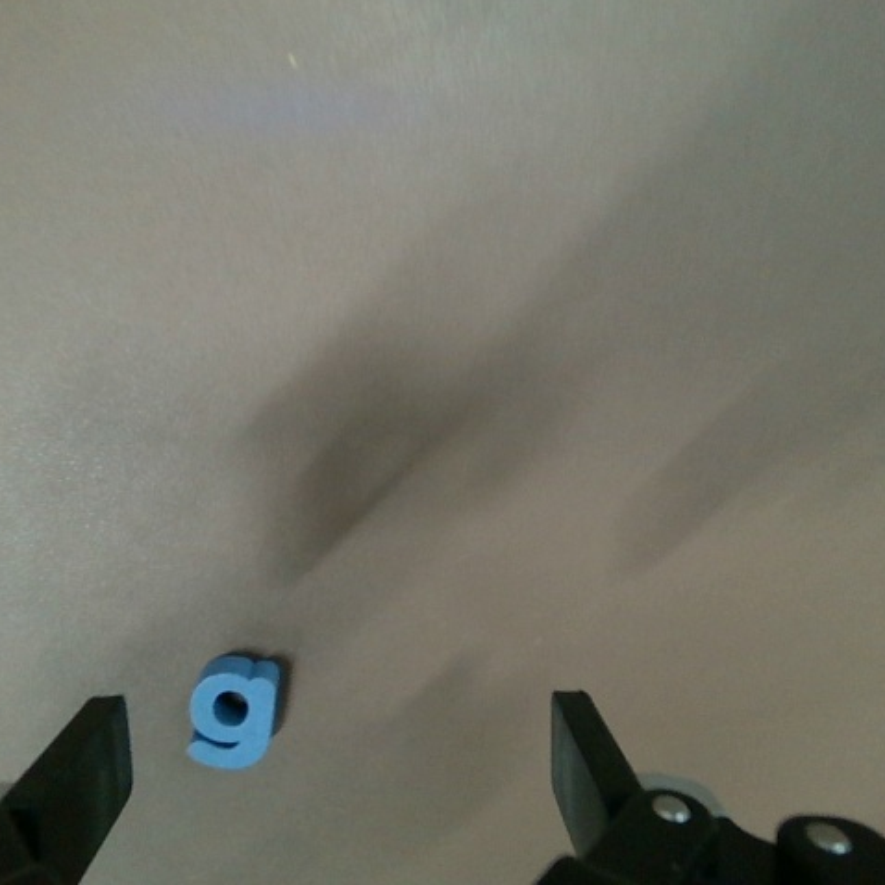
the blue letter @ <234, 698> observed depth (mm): 211
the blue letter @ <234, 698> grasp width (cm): 2.5
